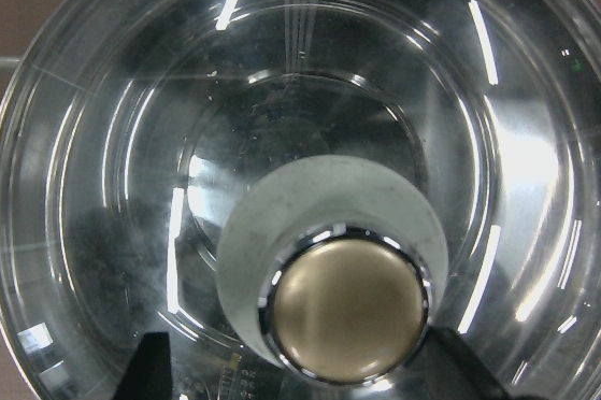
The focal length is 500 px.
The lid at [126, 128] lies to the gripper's left.
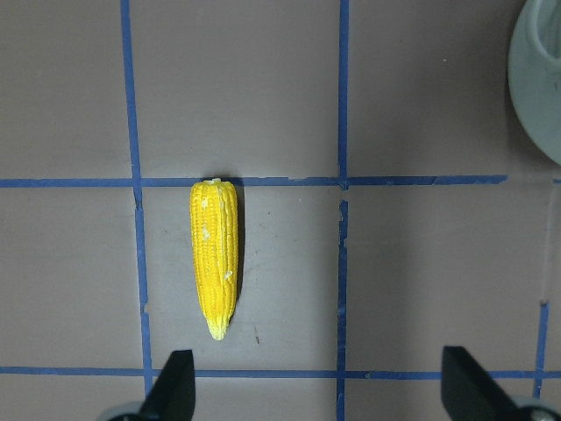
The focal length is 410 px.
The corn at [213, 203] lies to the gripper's left.
